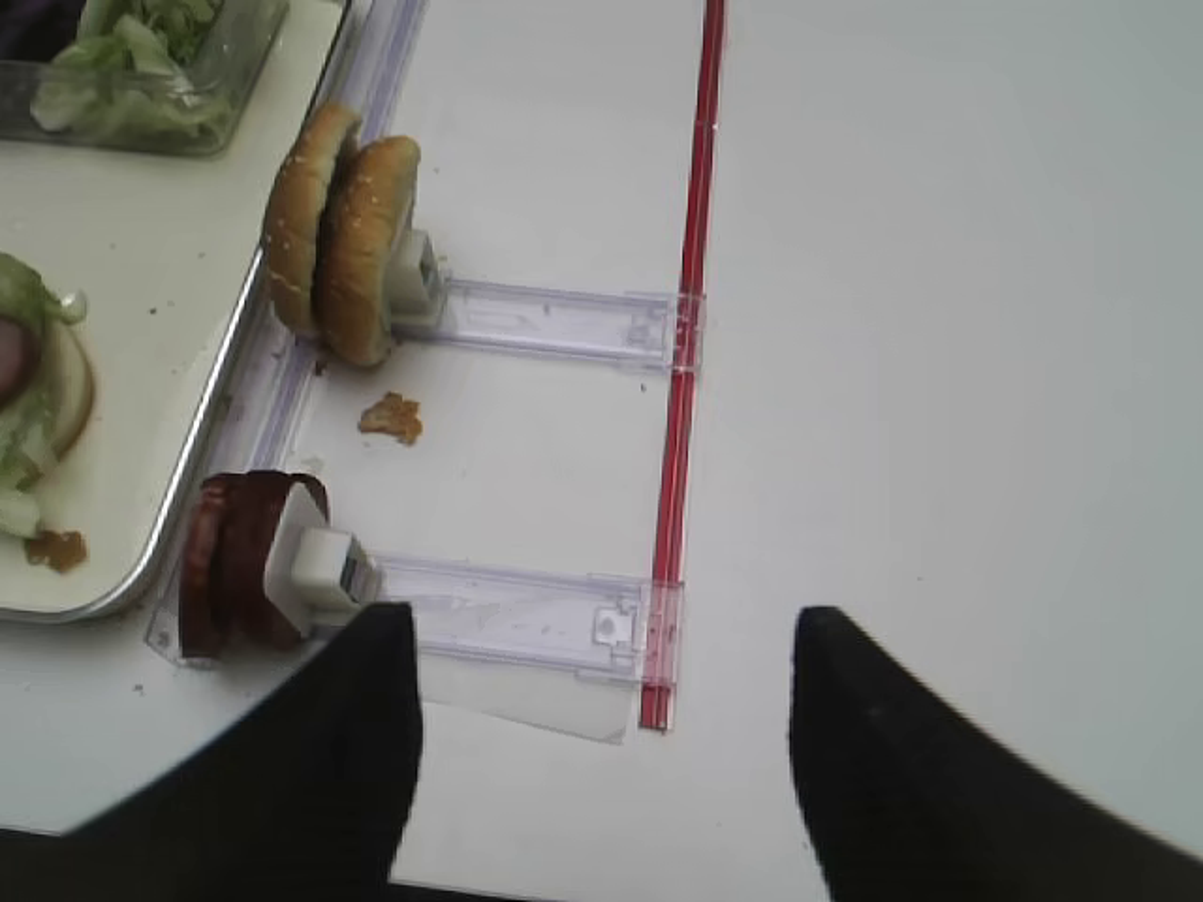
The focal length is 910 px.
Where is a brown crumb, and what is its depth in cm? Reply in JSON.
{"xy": [395, 414], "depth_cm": 38.2}
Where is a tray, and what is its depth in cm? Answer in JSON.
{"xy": [153, 233], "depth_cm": 42.2}
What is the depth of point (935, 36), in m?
0.503
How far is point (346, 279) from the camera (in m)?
0.335
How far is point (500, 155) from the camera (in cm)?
45.4
